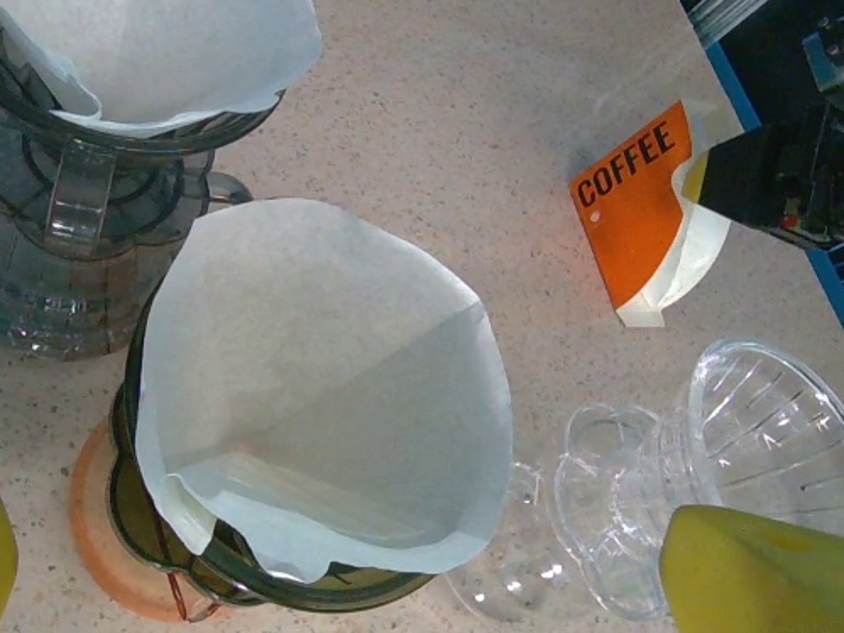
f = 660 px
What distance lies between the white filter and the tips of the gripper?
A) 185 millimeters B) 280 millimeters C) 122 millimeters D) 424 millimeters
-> C
